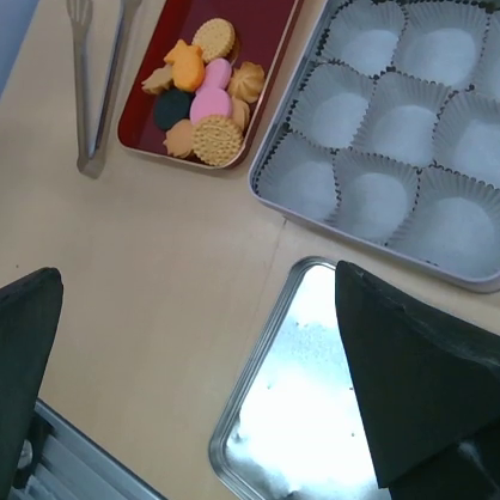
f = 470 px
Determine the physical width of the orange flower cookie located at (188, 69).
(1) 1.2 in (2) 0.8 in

(1) 1.2 in

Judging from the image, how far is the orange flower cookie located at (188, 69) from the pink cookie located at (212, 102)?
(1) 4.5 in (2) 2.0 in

(2) 2.0 in

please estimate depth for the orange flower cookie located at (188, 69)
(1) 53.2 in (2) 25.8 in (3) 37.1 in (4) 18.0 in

(4) 18.0 in

